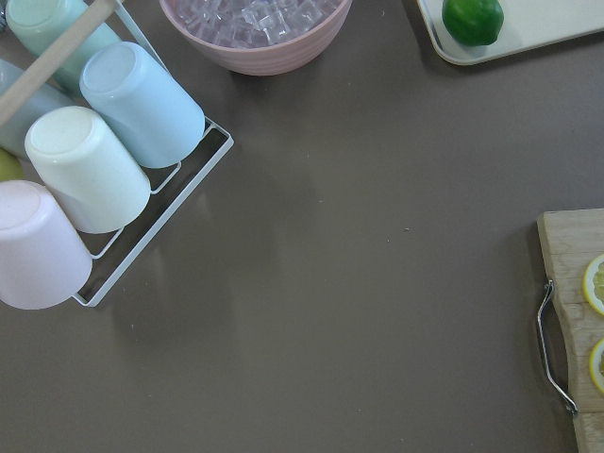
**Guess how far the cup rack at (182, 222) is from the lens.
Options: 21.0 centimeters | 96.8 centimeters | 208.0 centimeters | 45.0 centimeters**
45.0 centimeters

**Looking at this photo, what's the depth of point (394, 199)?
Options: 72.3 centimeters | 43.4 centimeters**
43.4 centimeters

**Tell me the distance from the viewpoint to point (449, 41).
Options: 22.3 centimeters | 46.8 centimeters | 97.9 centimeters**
46.8 centimeters

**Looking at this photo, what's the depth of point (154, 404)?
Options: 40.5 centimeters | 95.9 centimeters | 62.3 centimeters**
40.5 centimeters

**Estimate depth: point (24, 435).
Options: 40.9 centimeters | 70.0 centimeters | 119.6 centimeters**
40.9 centimeters

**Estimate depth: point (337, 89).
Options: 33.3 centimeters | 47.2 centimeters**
47.2 centimeters

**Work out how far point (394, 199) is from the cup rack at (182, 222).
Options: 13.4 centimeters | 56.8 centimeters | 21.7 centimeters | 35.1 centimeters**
21.7 centimeters

